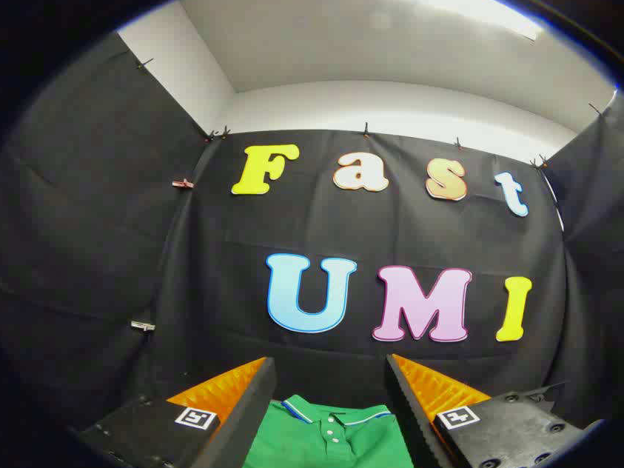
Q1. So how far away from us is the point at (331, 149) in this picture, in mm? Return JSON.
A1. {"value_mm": 1112}

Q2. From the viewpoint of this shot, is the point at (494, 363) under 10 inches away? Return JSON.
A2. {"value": false}

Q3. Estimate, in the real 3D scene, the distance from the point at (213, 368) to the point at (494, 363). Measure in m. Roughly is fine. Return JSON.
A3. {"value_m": 1.17}

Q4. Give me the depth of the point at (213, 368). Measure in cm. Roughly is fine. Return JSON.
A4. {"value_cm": 77}

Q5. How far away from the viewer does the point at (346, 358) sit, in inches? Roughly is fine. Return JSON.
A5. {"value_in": 29}

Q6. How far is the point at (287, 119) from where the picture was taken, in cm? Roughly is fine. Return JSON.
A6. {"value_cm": 138}

